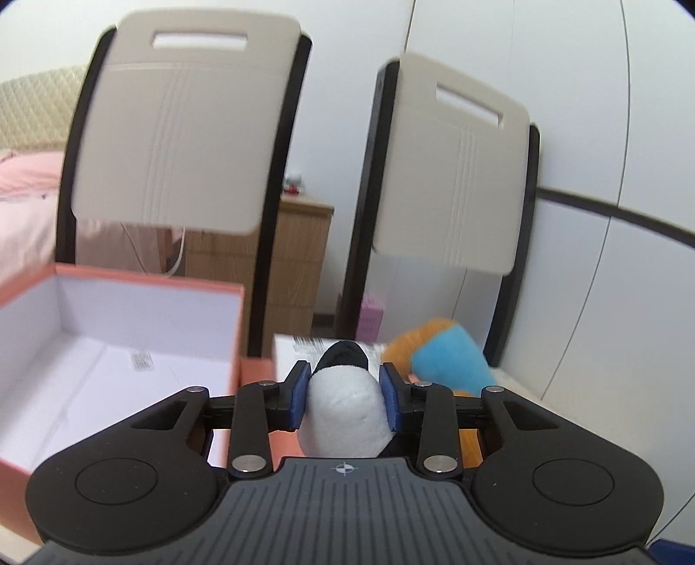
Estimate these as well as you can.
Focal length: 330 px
what is distance of the small panda plush @ 343,409 to the camera
1: 11 centimetres
2: 7 centimetres
Answer: 1
If I drew a straight line from the orange plush toy @ 439,352 to the small panda plush @ 343,409, how long would it be?
1: 7 centimetres
2: 11 centimetres
3: 19 centimetres
Answer: 3
What is the distance between the pink carton @ 370,320 and the white carton @ 296,348, measured point to point?
1: 147 centimetres
2: 87 centimetres
Answer: 2
Estimate, in the real 3D scene, the distance from the point at 390,46 to the point at 198,211.
1: 125 centimetres
2: 197 centimetres
Answer: 1
How far is the white carton @ 296,348 from me, looking through this camera?
1: 16 centimetres
2: 32 centimetres
Answer: 2
What's the distance from my viewpoint to the point at 476,75?
1: 42 centimetres
2: 117 centimetres
3: 70 centimetres
4: 25 centimetres
Answer: 3
